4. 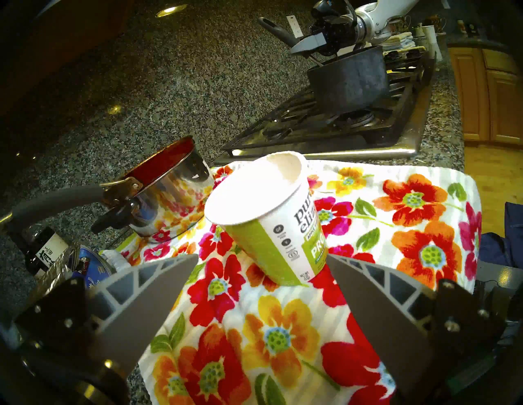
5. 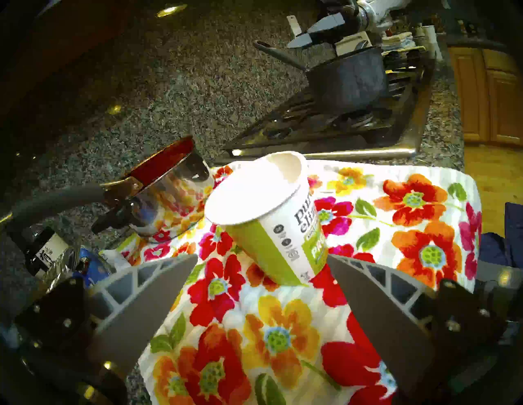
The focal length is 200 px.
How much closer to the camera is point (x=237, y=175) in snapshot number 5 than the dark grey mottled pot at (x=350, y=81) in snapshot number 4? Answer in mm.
112 millimeters

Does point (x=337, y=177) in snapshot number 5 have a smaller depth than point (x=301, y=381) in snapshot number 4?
No

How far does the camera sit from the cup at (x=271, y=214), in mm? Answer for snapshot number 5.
120 millimeters

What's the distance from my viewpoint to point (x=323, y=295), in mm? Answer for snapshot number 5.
153 millimeters

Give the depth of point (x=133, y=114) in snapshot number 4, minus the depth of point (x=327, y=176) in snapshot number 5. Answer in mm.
204 millimeters

